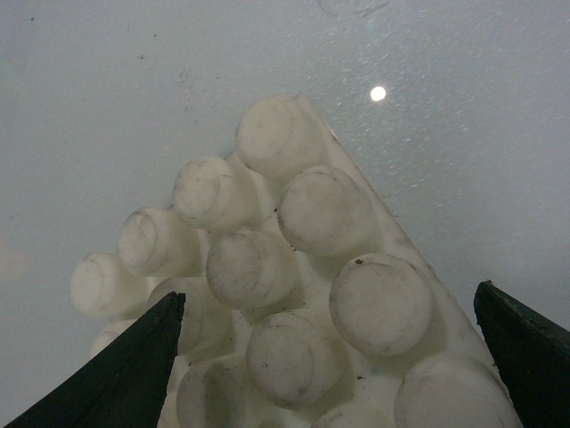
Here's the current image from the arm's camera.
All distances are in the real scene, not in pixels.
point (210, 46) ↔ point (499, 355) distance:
0.159 metres
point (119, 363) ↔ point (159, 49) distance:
0.154 metres
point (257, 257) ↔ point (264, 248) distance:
0.003 metres
